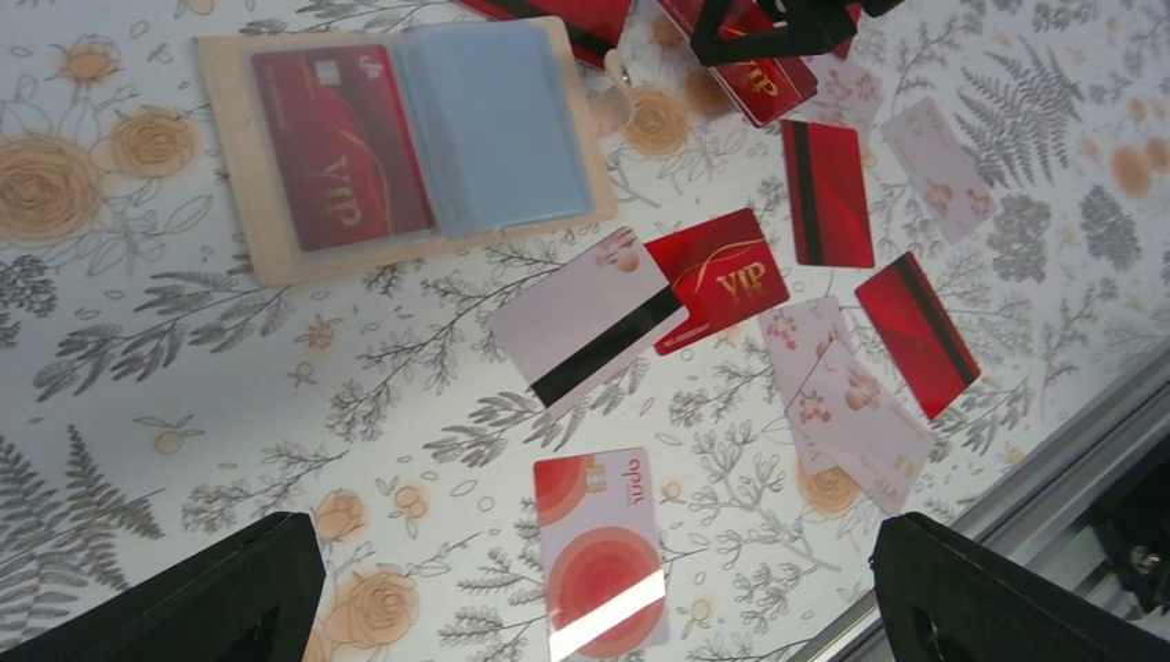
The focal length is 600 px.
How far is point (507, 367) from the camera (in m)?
0.261
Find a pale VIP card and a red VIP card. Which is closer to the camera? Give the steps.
Pale VIP card: pixel (948, 185), depth ≈ 36.9 cm
Red VIP card: pixel (716, 261), depth ≈ 30.5 cm
Comparison: 30.5 < 36.9
Closer: red VIP card
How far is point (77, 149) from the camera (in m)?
0.222
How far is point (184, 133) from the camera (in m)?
0.235
